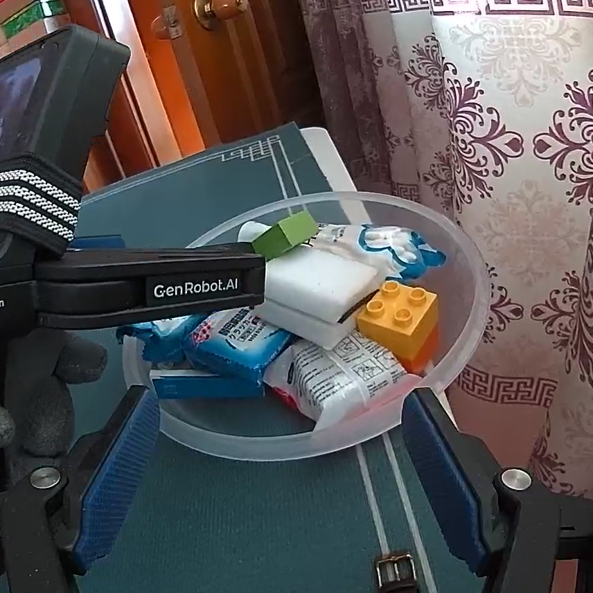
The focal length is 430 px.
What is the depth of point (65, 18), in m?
1.134
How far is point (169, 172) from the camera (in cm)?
58.9
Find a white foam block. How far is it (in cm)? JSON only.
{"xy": [319, 288], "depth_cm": 20.5}
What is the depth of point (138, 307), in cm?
13.3
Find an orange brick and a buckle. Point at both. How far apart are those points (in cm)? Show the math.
Orange brick: pixel (399, 312), depth ≈ 20.5 cm
Buckle: pixel (396, 571), depth ≈ 14.0 cm
Gap across the image ≈ 10.4 cm
Depth gap = 20.5 − 14.0 = 6.5 cm
Total distance = √(gap across the image² + depth gap²) = √(10.4² + 6.5²) = 12.3 cm
